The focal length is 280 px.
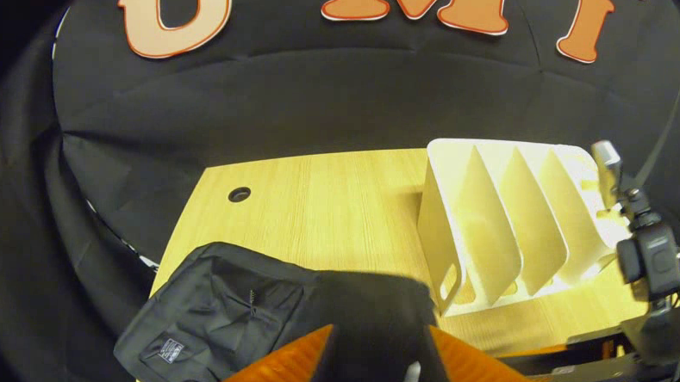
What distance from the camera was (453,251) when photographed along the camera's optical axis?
33.0cm

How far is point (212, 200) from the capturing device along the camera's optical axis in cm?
65.0

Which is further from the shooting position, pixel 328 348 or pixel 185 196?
pixel 185 196

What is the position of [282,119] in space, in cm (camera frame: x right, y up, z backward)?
(-14.1, 19.8, -63.8)

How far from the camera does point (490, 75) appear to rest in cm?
53.4

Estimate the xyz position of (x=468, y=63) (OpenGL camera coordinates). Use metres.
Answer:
(0.270, 0.339, -0.511)

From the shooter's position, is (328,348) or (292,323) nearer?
(328,348)

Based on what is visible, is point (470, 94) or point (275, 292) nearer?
point (275, 292)

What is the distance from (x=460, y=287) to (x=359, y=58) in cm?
51.1

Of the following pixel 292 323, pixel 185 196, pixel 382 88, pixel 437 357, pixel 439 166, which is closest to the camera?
pixel 437 357

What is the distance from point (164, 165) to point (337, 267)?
607 mm

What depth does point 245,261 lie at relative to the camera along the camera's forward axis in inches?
16.54

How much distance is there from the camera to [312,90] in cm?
57.5

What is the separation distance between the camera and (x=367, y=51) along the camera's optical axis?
49.6cm

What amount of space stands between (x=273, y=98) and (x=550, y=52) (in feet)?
2.22

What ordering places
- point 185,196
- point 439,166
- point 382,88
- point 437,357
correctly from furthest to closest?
point 185,196 > point 382,88 > point 439,166 > point 437,357

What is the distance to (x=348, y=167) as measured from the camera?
2.287ft

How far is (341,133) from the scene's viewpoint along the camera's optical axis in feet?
2.27

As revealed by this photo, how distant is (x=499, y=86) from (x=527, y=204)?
36.8 cm

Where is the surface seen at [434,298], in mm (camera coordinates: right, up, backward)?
(158, -205, -410)

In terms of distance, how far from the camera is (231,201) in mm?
635

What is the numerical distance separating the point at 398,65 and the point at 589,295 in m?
0.69

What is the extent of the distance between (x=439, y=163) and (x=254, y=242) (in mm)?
393
